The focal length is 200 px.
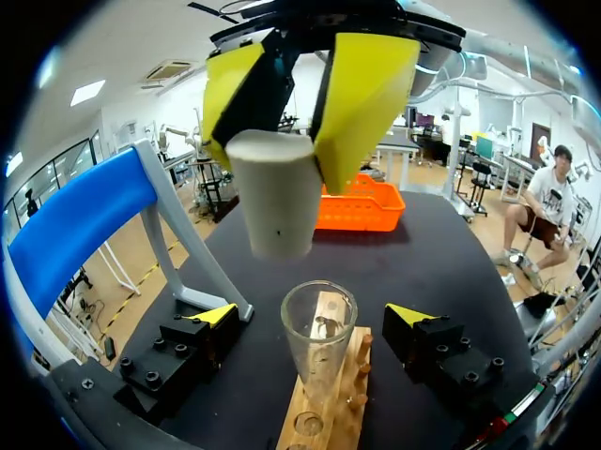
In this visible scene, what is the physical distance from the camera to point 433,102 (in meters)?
3.47

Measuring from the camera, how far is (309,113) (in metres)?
4.36

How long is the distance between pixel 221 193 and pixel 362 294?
248.1cm

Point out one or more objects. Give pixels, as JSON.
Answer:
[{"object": "pale stopper", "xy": [274, 201]}, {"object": "glass test tube", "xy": [318, 350]}]

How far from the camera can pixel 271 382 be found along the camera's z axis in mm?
192

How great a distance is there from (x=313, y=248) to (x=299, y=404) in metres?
0.29

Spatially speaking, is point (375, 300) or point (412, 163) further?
point (412, 163)

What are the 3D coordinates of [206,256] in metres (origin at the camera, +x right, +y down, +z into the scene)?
(-0.123, 0.026, 0.215)

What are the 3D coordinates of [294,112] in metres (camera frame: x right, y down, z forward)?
(-0.388, -3.121, 4.422)

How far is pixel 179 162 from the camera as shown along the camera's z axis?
2.30 metres

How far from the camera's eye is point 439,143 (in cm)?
345.4

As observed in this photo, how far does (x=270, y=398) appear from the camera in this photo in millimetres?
172

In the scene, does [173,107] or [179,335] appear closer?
[179,335]

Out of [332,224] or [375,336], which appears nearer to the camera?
[375,336]

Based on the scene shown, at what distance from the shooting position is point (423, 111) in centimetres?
369.9

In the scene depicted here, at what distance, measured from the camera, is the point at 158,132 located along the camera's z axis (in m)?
3.22

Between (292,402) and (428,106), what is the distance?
570.3 centimetres

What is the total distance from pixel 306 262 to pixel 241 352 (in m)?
0.20
